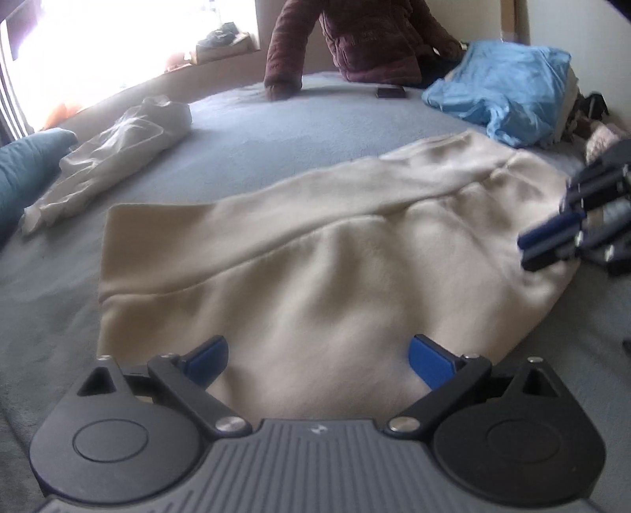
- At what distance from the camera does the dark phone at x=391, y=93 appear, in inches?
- Around 25.3 in.
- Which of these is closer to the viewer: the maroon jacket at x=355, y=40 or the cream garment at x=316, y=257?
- The cream garment.
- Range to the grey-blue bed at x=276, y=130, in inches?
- Around 17.9 in.
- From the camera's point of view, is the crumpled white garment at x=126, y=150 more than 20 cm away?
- Yes.
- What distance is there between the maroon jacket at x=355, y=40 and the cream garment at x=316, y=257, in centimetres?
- Around 85.4 cm.
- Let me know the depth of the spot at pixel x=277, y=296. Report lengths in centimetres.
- Around 17.8 cm.
